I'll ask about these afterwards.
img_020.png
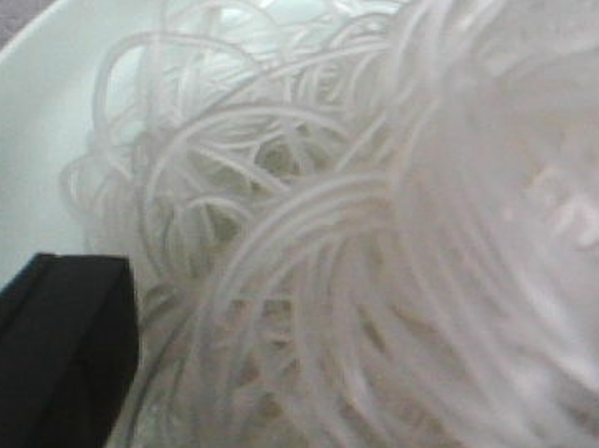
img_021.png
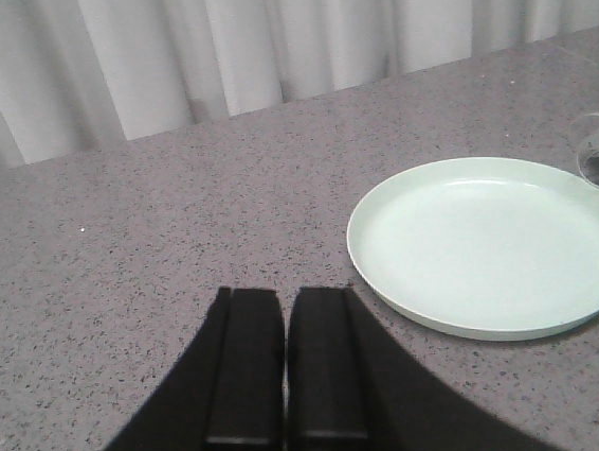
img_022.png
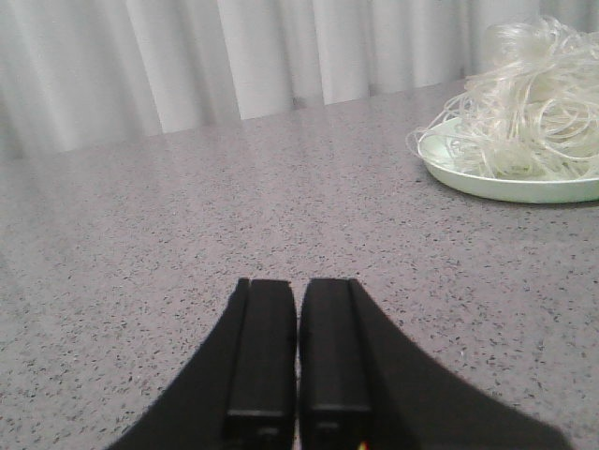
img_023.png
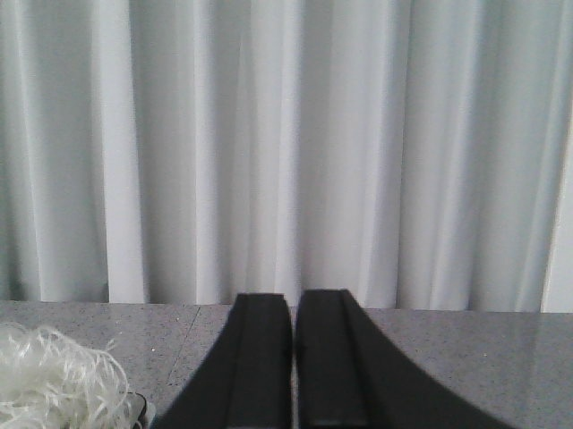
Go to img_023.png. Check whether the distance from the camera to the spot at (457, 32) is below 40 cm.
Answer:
No
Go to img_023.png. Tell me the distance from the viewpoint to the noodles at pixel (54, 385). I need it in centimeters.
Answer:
The camera sees the noodles at pixel (54, 385) at a depth of 36.2 cm.
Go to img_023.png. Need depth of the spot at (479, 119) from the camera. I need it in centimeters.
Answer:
The spot at (479, 119) sits 69.1 cm from the camera.
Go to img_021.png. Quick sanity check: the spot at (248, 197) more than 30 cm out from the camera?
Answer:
Yes
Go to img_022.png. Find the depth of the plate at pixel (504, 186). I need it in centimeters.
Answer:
The picture puts the plate at pixel (504, 186) at a depth of 30.7 cm.
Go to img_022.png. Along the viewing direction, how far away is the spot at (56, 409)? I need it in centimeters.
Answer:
The spot at (56, 409) sits 21.5 cm from the camera.
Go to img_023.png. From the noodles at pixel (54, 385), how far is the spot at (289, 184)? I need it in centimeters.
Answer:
The real-world distance between the noodles at pixel (54, 385) and the spot at (289, 184) is approximately 43.2 cm.
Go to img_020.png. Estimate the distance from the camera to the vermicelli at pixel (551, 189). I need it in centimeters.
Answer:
The distance between the lens and the vermicelli at pixel (551, 189) is 8.7 cm.
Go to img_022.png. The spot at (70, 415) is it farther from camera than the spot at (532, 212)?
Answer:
No
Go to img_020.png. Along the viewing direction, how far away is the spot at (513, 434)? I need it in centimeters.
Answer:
The range from the camera to the spot at (513, 434) is 8.2 cm.
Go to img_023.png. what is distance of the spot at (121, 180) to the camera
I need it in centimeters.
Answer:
The camera depth at the spot at (121, 180) is 70.2 cm.
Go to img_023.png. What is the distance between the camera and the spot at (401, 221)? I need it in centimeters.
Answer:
The distance from the camera to the spot at (401, 221) is 74.6 cm.
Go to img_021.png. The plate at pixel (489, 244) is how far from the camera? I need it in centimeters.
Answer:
Along the camera's viewing axis, the plate at pixel (489, 244) is 37.2 cm out.
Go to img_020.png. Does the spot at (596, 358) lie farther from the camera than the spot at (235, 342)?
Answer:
No
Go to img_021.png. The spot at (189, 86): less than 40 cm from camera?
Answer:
No
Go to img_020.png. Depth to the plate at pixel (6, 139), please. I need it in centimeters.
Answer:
From the lens, the plate at pixel (6, 139) is about 15.6 cm away.
